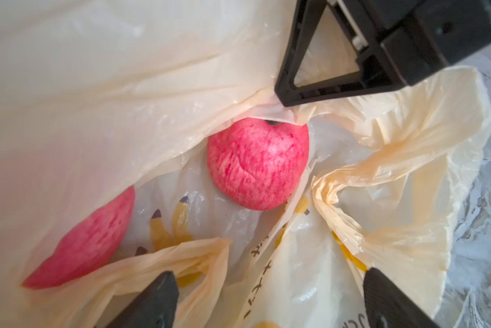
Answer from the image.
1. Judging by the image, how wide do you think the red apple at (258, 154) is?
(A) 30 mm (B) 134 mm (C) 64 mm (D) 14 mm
(C)
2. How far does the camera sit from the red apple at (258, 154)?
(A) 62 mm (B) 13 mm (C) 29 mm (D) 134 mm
(D)
